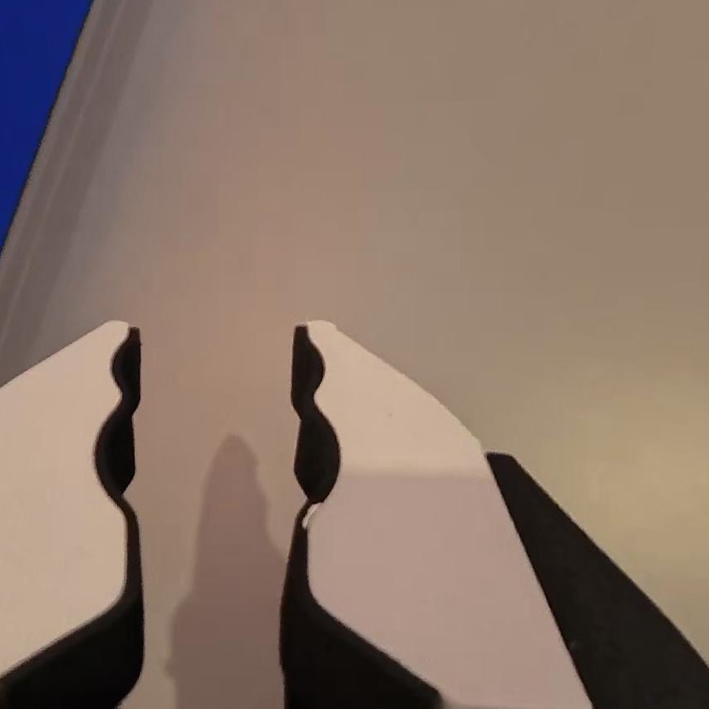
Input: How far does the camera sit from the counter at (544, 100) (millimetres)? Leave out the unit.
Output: 263
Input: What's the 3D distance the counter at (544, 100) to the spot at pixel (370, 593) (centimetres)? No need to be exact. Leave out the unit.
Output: 23
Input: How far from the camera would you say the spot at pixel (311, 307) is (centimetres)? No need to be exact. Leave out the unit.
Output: 26
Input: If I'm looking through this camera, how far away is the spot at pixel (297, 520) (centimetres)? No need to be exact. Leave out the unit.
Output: 24
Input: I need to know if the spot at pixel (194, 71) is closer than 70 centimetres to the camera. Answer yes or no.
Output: yes
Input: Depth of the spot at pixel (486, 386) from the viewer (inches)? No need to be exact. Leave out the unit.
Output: 9
